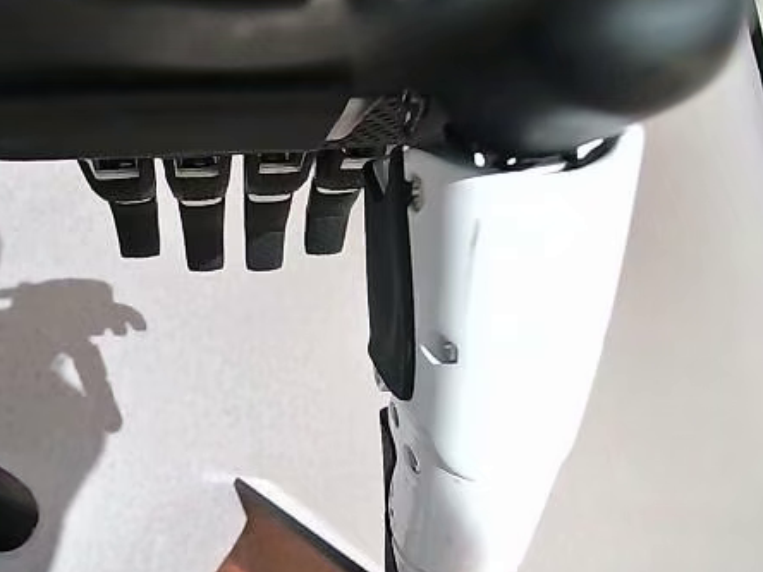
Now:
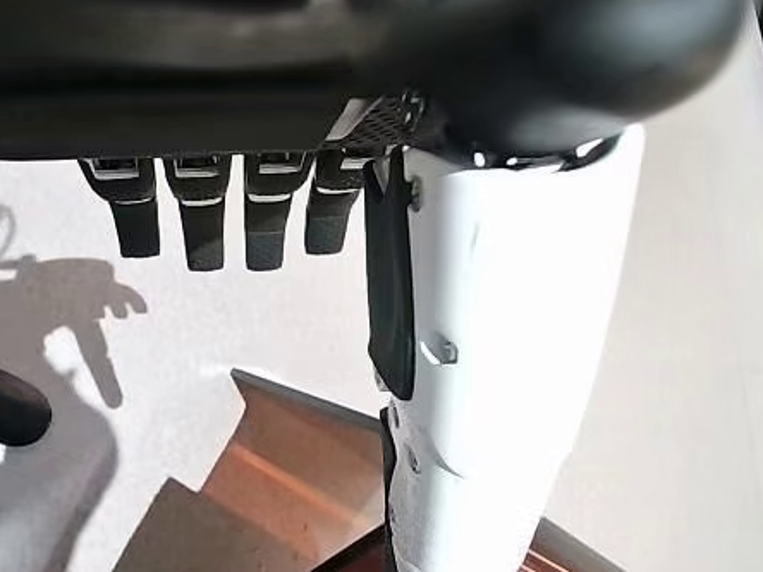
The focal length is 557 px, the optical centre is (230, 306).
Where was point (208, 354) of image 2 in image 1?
[213, 459]
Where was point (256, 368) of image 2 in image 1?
[262, 481]
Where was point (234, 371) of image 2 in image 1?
[238, 482]
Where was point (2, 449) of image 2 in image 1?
out of view
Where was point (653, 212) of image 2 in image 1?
[679, 344]
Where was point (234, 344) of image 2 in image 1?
[241, 451]
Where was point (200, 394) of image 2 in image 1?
[199, 502]
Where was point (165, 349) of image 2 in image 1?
[168, 451]
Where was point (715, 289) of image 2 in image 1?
[741, 430]
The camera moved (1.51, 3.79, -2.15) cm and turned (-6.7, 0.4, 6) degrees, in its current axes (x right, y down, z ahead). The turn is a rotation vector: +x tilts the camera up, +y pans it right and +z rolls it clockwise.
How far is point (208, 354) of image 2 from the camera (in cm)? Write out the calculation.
Match in image 1: (213, 459)
Lens distortion: small
With the camera's turn undone = (213, 459) rotated by (6.7, -0.4, -6) degrees = (222, 392)
Parallax in y = 392 − 354 = 38 px
Pixels from centre = 392 − 306 = 86 px
Depth = (focal length × move down − pixels from centre × move ahead) / parallax = (557 × 3.79 − 86 × (-2.15)) / 38 = (2111.03 − (-184.9)) / 38 = 2295.93 / 38 = 60.4 cm
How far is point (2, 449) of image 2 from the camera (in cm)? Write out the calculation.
Match in image 1: out of view, so can't triangulate
Depth by eye ≈ 51.4 cm
